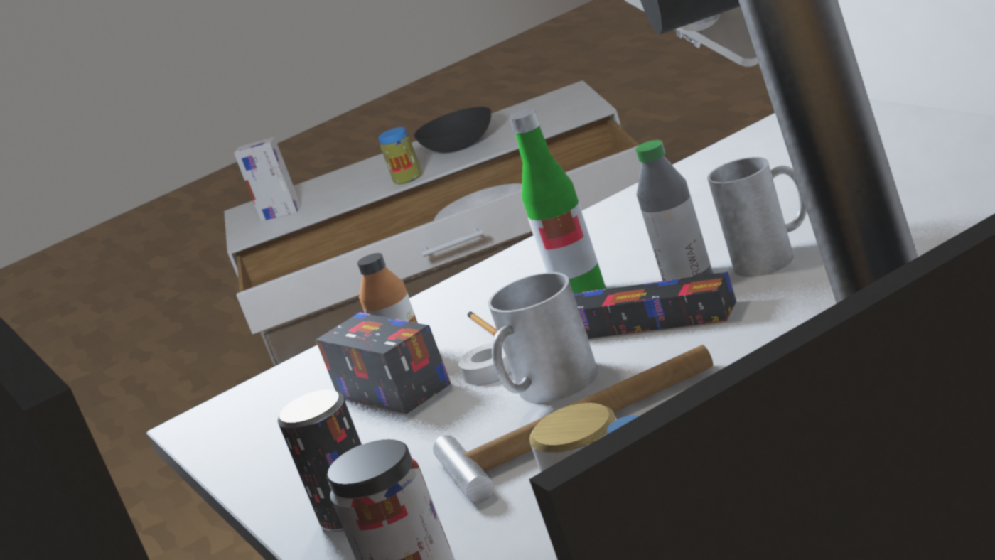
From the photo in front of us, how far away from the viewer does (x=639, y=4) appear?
1521mm

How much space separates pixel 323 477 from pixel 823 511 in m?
0.748

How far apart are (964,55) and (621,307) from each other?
1.936 feet

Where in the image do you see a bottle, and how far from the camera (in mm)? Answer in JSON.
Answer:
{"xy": [554, 209], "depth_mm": 1815}

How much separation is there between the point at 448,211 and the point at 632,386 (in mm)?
1899

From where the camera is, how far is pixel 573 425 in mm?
1358

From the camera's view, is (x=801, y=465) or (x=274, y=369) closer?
(x=801, y=465)

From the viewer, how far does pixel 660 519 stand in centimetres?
81.2

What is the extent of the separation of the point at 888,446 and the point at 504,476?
715mm

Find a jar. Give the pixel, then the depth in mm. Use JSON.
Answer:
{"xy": [386, 504], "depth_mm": 1338}

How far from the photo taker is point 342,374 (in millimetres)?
1815

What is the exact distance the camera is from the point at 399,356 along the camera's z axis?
173.6cm

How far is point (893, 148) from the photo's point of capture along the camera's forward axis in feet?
6.591

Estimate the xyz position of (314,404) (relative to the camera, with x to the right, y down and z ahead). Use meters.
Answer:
(-0.171, 0.117, 1.535)

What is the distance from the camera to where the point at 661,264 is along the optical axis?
1814 mm

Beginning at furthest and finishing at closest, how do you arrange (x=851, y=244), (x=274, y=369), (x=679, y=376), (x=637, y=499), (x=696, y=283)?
(x=274, y=369) > (x=696, y=283) > (x=679, y=376) > (x=851, y=244) > (x=637, y=499)

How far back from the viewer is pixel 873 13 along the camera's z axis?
2.115 metres

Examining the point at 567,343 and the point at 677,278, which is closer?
the point at 567,343

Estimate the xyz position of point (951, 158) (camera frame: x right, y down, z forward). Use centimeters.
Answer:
(53.1, -14.2, 192.1)
